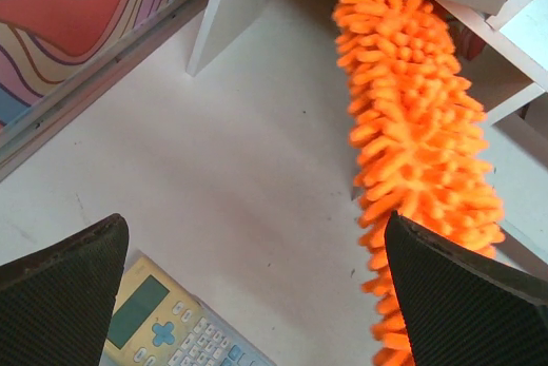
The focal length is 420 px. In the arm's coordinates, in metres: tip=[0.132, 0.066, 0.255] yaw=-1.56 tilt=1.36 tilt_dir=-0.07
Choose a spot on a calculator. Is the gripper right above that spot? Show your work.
Calculator: at (177, 348)
Spot straight below the gripper: (155, 314)
Error right in the image ≈ 0.020 m
Error up in the image ≈ -0.025 m
Image right, in the arm's axes = (cos(yaw), sin(yaw)) = (cos(-1.56), sin(-1.56)) = (0.011, -1.000)
Image up, in the arm's axes = (-sin(yaw), cos(yaw)) = (1.000, 0.011)
Move = error right × image right + error up × image up = 0.020 × (0.011, -1.000) + (-0.025) × (1.000, 0.011) = (-0.025, -0.020) m
New position = tip + move = (0.132, 0.066) + (-0.025, -0.020) = (0.107, 0.046) m
Length of the move = √((-0.025)² + (-0.020)²) = 0.032 m
Lined up (within 0.02 m)? 0.032 ≥ 0.02, so no
